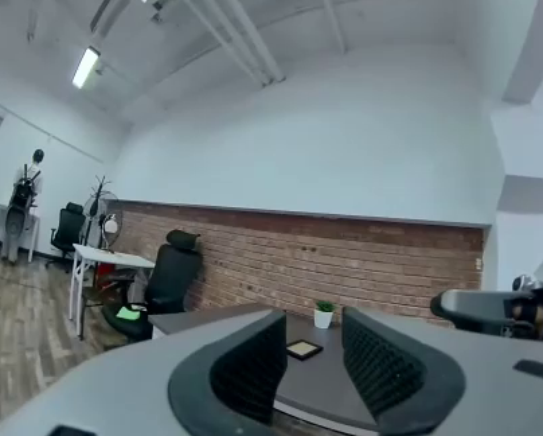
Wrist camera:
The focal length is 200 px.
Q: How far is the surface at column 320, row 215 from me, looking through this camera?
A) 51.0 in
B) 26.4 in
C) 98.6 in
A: A) 51.0 in
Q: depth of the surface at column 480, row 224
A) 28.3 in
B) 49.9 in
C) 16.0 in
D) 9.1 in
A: A) 28.3 in
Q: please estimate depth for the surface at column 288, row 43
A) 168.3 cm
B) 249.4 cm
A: A) 168.3 cm
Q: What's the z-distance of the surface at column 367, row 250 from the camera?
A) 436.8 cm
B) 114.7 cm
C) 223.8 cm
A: B) 114.7 cm
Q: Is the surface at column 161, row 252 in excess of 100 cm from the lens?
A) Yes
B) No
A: A) Yes
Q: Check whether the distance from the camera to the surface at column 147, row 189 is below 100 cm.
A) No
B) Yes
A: A) No
